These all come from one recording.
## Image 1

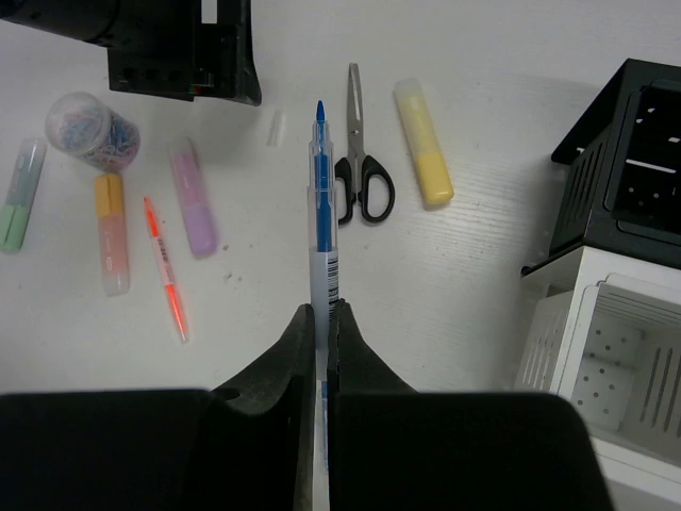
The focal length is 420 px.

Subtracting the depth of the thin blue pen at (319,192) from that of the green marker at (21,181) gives 11.5in.
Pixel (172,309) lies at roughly 14.9in from the camera.
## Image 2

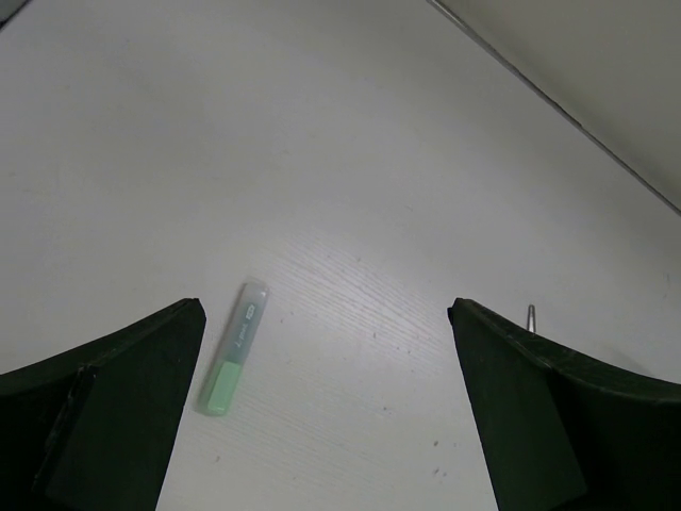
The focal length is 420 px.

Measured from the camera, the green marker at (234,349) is 14.2in away.
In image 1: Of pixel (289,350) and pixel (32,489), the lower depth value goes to pixel (32,489).
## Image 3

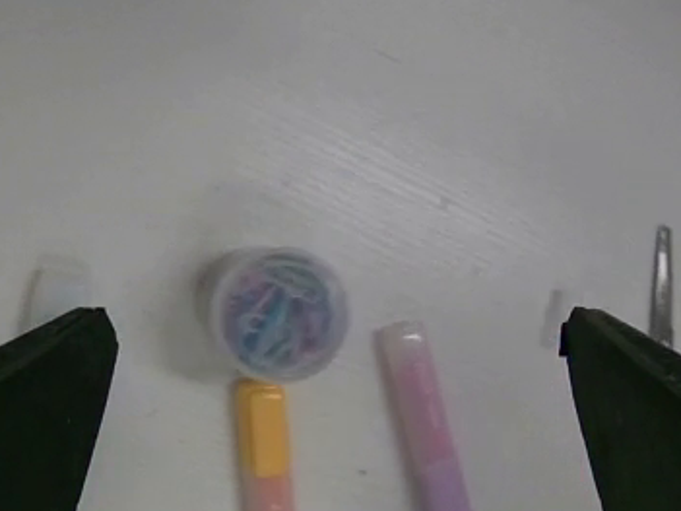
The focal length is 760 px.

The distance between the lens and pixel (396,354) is 15.4in.
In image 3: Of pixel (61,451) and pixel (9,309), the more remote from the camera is pixel (9,309).
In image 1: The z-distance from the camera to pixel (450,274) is 13.7in.
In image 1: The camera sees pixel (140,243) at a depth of 15.7in.
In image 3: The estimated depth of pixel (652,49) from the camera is 17.7in.
